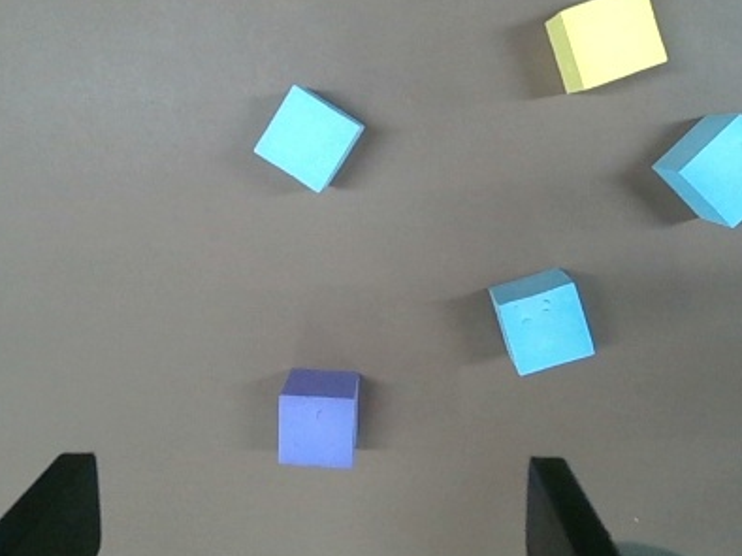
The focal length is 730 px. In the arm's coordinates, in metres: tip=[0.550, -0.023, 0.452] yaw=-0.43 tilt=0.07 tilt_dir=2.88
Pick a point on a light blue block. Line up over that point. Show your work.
Light blue block: pixel (307, 140)
Going straight down, the gripper lands at: (383, 242)
Offset right in the picture ≈ -0.054 m
Offset up in the picture ≈ 0.085 m
Picture right, in the arm's axes = (cos(yaw), sin(yaw)) = (cos(-0.43), sin(-0.43)) = (0.909, -0.417)
Picture up, in the arm's axes = (-sin(yaw), cos(yaw)) = (0.417, 0.909)
Move = offset right × picture right + offset up × picture up = -0.054 × (0.909, -0.417) + 0.085 × (0.417, 0.909) = (-0.014, 0.100) m
New position = tip + move = (0.550, -0.023) + (-0.014, 0.100) = (0.536, 0.077) m
Distance to move = √((-0.014)² + 0.100²) = 0.101 m
Lined up to begin with (within 0.02 m)? 0.101 ≥ 0.02, so no
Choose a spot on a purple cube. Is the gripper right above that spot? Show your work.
Purple cube: pixel (317, 404)
Going straight down, the gripper lands at: (383, 242)
Offset right in the picture ≈ -0.052 m
Offset up in the picture ≈ -0.123 m
Picture right, in the arm's axes = (cos(yaw), sin(yaw)) = (cos(-0.43), sin(-0.43)) = (0.909, -0.417)
Picture up, in the arm's axes = (-sin(yaw), cos(yaw)) = (0.417, 0.909)
Move = offset right × picture right + offset up × picture up = -0.052 × (0.909, -0.417) + (-0.123) × (0.417, 0.909) = (-0.099, -0.090) m
New position = tip + move = (0.550, -0.023) + (-0.099, -0.090) = (0.451, -0.113) m
Distance to move = √((-0.099)² + (-0.090)²) = 0.134 m
Lined up (within 0.02 m)? 0.134 ≥ 0.02, so no
